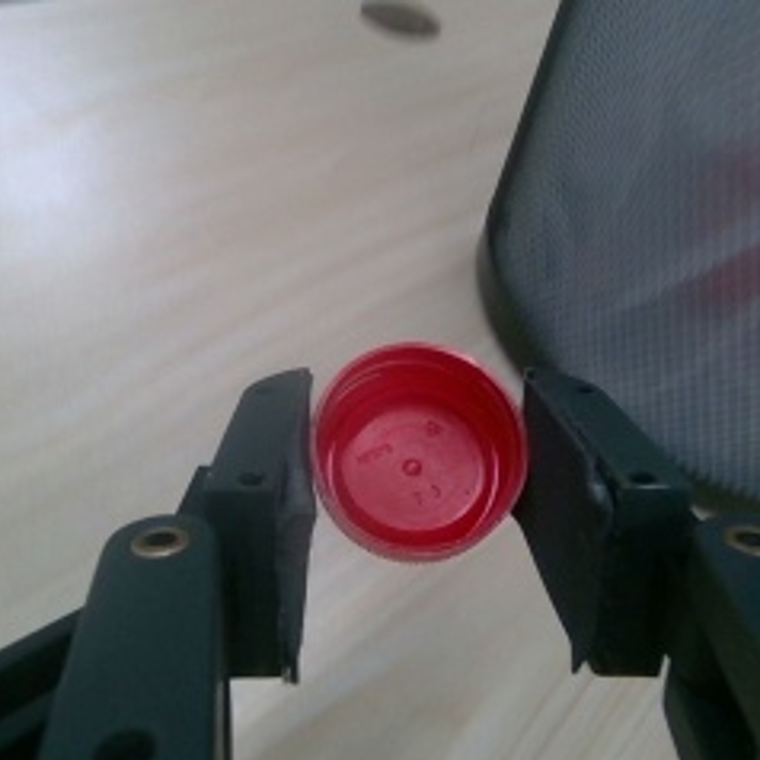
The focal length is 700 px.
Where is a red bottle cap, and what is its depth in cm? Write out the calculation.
Pixel: (416, 451)
Edges: (421, 346), (421, 560)
Apparent size = 560 - 346 = 214 px
True size ≈ 2.9 cm
Distance from the camera = focal length * true size / apparent size = 700 * 2.9 / 214 = 9.5 cm
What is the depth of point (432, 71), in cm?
36.8
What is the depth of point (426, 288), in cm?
25.9
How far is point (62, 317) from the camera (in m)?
0.218
